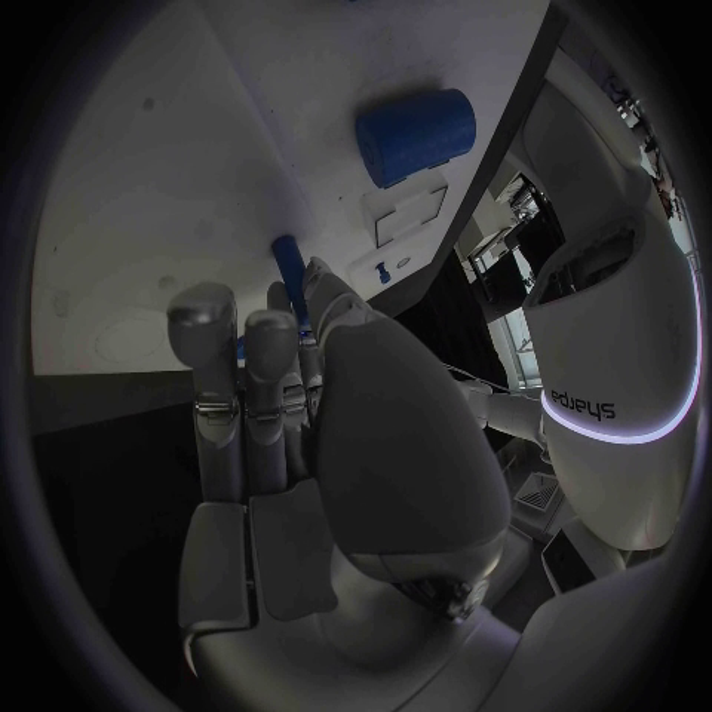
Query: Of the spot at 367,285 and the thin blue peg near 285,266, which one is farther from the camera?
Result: The spot at 367,285.
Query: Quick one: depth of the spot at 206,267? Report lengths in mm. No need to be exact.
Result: 96mm.
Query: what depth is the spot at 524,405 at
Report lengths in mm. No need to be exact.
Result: 388mm.
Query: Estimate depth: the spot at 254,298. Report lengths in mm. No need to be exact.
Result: 156mm.
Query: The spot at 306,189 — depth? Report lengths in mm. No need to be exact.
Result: 104mm.
